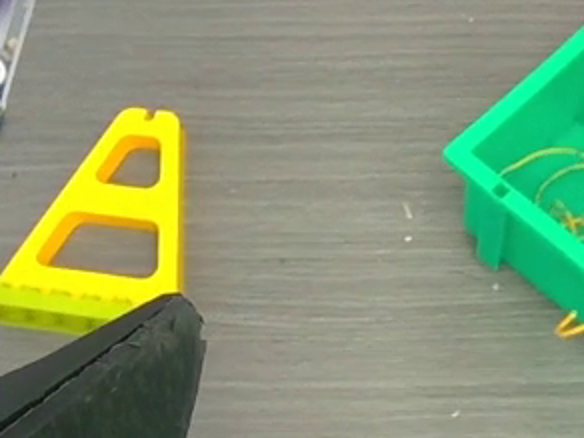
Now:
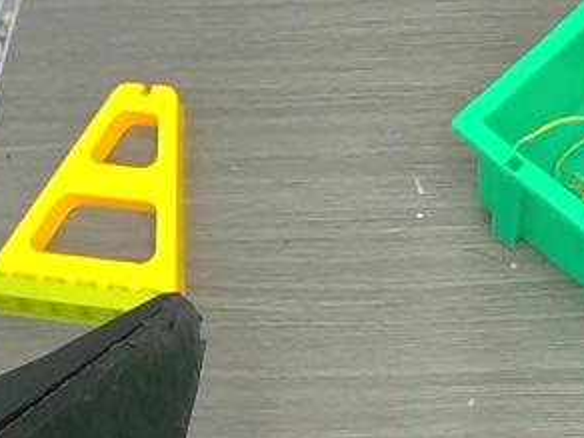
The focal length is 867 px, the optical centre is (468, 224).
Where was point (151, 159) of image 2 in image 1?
[153, 180]
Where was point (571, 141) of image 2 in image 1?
[551, 171]
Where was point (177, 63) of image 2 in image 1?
[178, 90]
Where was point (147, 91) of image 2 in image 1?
[150, 115]
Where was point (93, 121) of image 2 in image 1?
[98, 143]
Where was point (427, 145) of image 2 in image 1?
[415, 172]
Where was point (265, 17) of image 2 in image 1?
[262, 48]
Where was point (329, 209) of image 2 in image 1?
[321, 230]
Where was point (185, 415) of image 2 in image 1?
on the gripper
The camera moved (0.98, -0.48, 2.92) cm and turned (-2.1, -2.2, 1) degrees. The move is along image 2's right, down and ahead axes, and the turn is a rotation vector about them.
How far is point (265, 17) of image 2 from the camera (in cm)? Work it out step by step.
In image 1: (262, 48)
Lens distortion: small
Without the rotation = (262, 48) rotated by (2.1, 2.2, -1) degrees = (292, 20)
Shift in x = 292 - 265 = 27 px
Pixels from centre = 292 - 468 = -176 px
Depth = (focal length * move right - pixels from centre * move ahead) / shift = (867 * 0.98 - (-176) * 2.92) / 27 = (849.66 - (-513.92)) / 27 = 1363.58 / 27 = 50.5 cm
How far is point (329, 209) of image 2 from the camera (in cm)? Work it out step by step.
In image 1: (321, 230)
Lens distortion: small
Without the rotation = (321, 230) rotated by (2.1, 2.2, -1) degrees = (355, 201)
Shift in x = 355 - 329 = 26 px
Pixels from centre = 355 - 468 = -113 px
Depth = (focal length * move right - pixels from centre * move ahead) / shift = (867 * 0.98 - (-113) * 2.92) / 26 = (849.66 - (-329.96)) / 26 = 1179.62 / 26 = 45.4 cm
